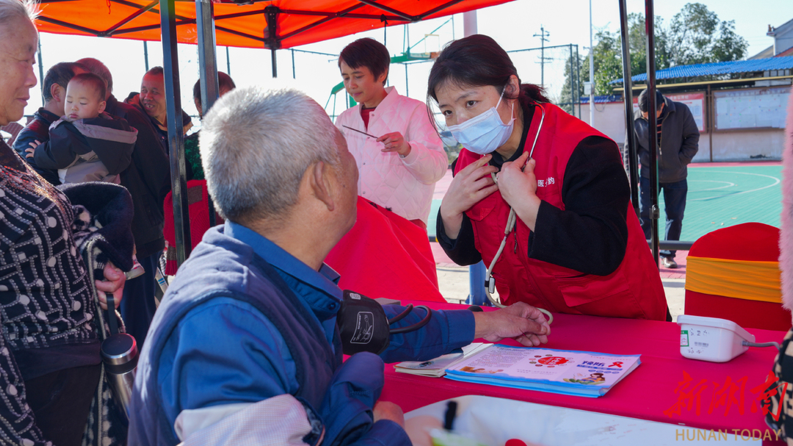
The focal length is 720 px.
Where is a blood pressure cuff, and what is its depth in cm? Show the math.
Position in the image: (362, 325)
Opposite edges: (348, 289), (375, 354)
Size in the image = sqrt((375 - 348)**2 + (354 - 289)**2) = 70 px
Actual size ~ 14.4 cm
Distance from the camera = focal length * actual size / size in the image = 720 * 14.4 / 70 = 148.1 cm
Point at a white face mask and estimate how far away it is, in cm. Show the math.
Position in the image: (484, 131)
Opposite edges: (457, 141), (514, 119)
Size in the image = sqrt((514 - 457)**2 + (141 - 119)**2) = 61 px
Actual size ~ 15.3 cm
Distance from the camera = focal length * actual size / size in the image = 720 * 15.3 / 61 = 180.6 cm
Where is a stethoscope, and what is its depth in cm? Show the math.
Position in the image: (507, 231)
Opposite edges: (498, 306), (535, 103)
Size in the image = sqrt((535 - 498)**2 + (306 - 103)**2) = 206 px
Actual size ~ 50.0 cm
Distance from the camera = focal length * actual size / size in the image = 720 * 50.0 / 206 = 174.8 cm
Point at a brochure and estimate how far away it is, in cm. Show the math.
Position in the image: (545, 369)
Opposite edges: (447, 367), (637, 366)
Size in the image = sqrt((637 - 447)**2 + (367 - 366)**2) = 190 px
Actual size ~ 36.3 cm
Distance from the camera = focal length * actual size / size in the image = 720 * 36.3 / 190 = 137.6 cm
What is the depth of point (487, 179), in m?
1.794
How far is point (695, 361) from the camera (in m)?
1.401
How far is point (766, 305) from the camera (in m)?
2.015
